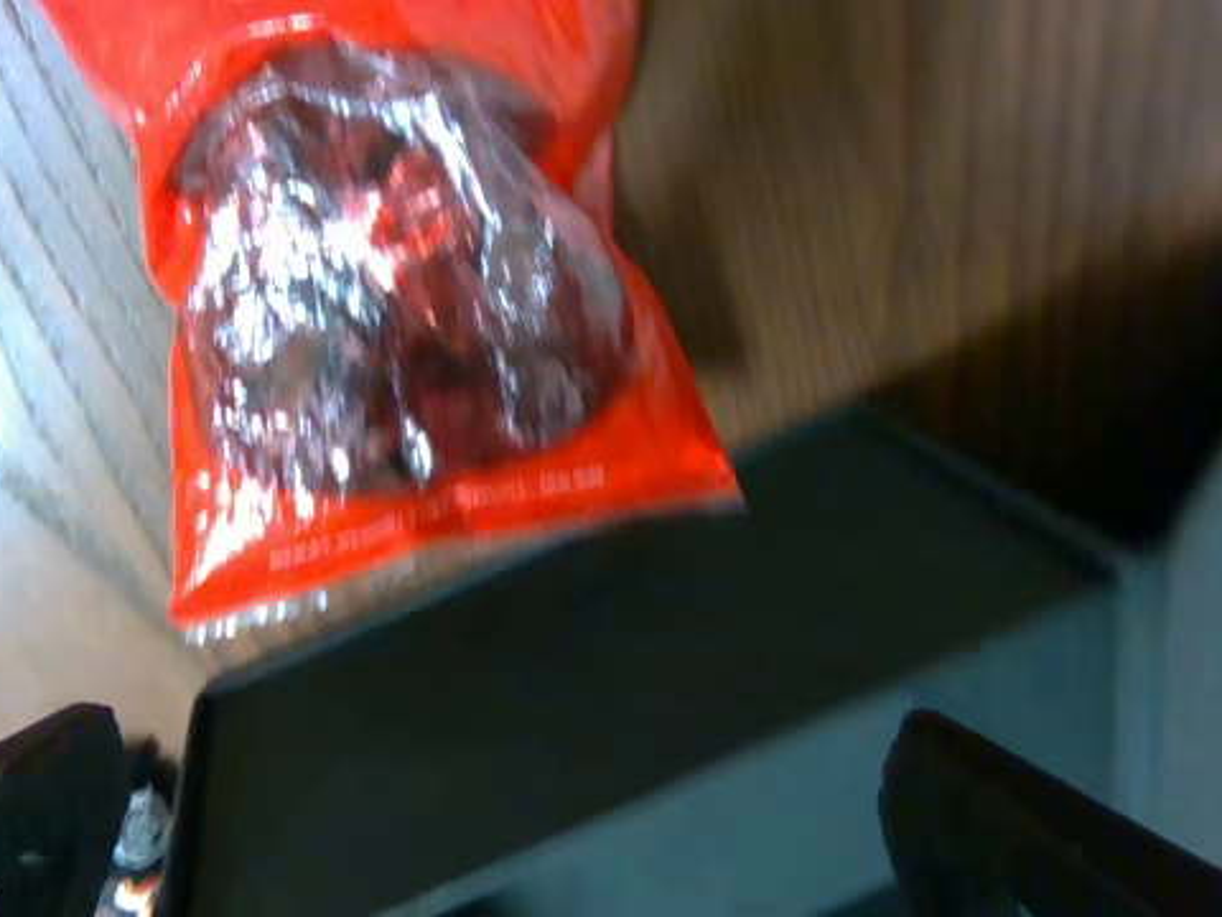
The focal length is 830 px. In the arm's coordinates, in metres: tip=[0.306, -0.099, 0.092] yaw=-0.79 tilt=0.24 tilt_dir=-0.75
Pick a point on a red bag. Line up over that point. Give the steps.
Red bag: at (431, 383)
Where the gripper would land: (411, 508)
Offset right in the image ≈ 0.004 m
Offset up in the image ≈ 0.023 m
Image right, in the arm's axes = (cos(yaw), sin(yaw)) = (cos(-0.79), sin(-0.79)) = (0.704, -0.710)
Image up, in the arm's axes = (-sin(yaw), cos(yaw)) = (0.710, 0.704)
Move = offset right × image right + offset up × image up = 0.004 × (0.704, -0.710) + 0.023 × (0.710, 0.704) = (0.019, 0.013) m
Goal = tip + move = (0.306, -0.099) + (0.019, 0.013) = (0.325, -0.086) m
Distance to move = √(0.019² + 0.013²) = 0.023 m
Lined up to begin with (within 0.02 m)? 0.023 ≥ 0.02, so no
